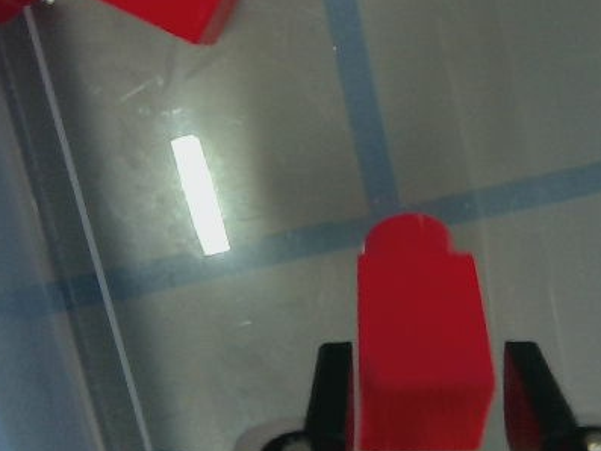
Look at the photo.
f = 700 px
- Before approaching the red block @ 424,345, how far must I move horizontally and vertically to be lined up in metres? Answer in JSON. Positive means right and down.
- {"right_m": -0.001, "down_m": -0.008}
